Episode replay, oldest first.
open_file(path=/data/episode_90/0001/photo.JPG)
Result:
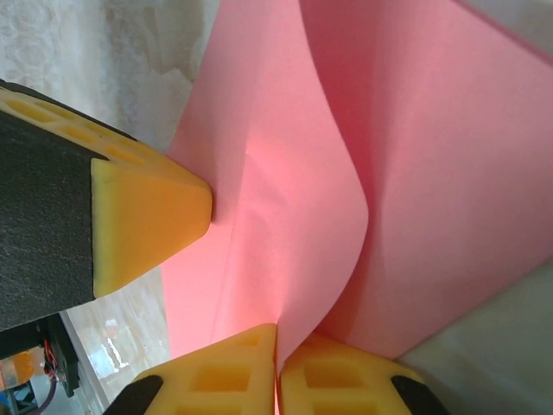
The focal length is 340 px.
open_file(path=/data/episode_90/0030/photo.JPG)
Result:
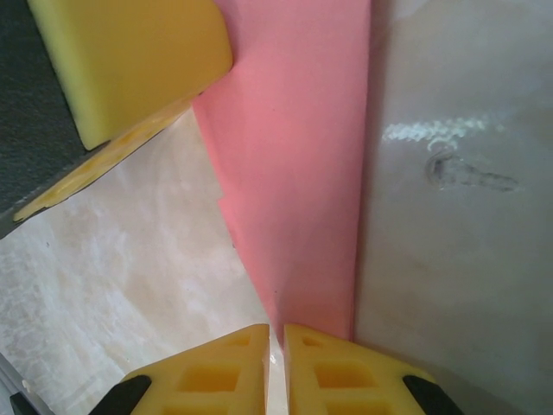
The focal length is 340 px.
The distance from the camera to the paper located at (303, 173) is 8 centimeters.
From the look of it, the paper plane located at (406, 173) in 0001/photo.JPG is 6 centimeters from the camera.
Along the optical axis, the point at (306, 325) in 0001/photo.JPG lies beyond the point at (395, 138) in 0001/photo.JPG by 2 centimeters.
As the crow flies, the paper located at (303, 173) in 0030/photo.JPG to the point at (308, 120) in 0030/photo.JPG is 1 centimeter.
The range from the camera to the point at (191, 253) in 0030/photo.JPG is 11 centimeters.
